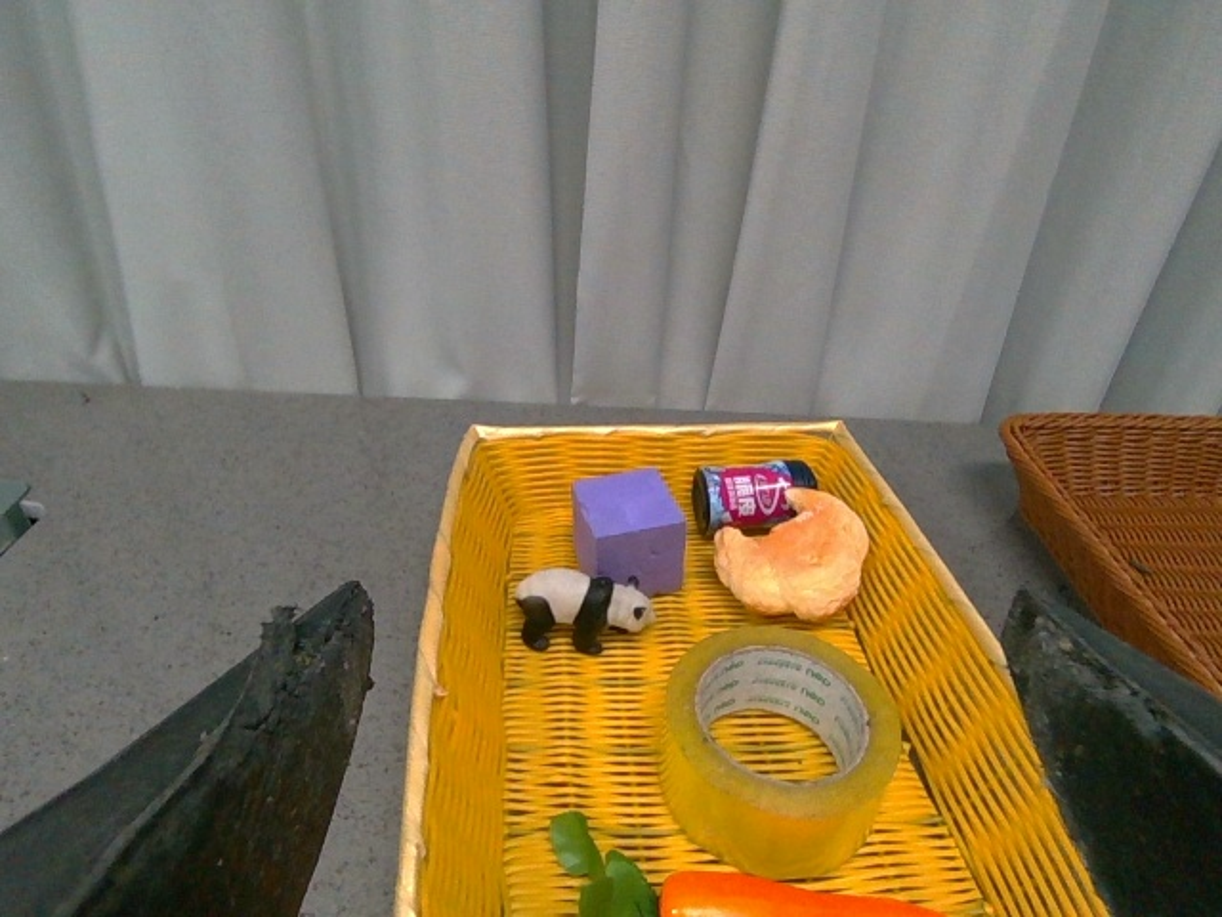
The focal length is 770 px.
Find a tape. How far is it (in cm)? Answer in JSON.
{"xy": [778, 830], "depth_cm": 32.2}
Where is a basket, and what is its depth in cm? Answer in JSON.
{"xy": [1117, 488], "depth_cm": 61.1}
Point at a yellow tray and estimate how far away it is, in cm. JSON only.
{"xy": [524, 736], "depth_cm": 39.9}
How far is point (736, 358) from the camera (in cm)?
67.8
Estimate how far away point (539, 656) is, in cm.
44.5
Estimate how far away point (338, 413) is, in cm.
67.7
